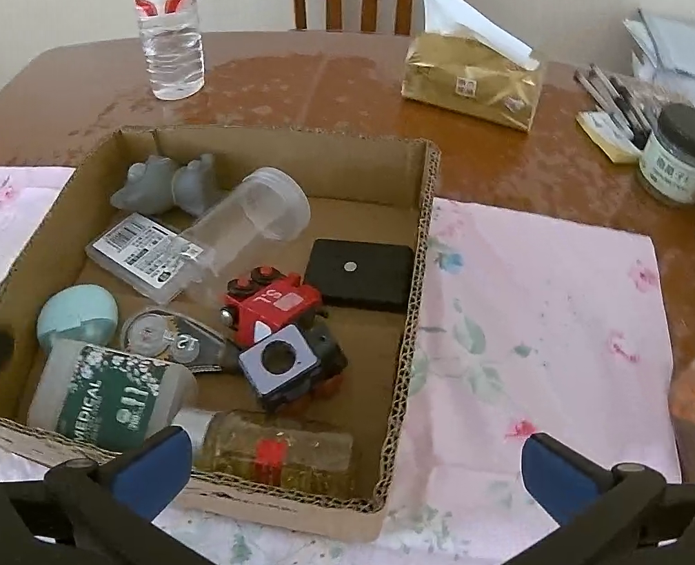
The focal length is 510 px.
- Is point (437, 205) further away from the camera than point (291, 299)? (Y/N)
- Y
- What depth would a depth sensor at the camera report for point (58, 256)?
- 32.2 centimetres
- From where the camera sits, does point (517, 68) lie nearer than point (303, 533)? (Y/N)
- N
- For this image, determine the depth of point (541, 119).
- 48.6 centimetres
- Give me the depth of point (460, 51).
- 45.4 centimetres
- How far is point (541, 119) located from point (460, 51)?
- 11.1 centimetres
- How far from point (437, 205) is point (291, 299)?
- 16.8 centimetres
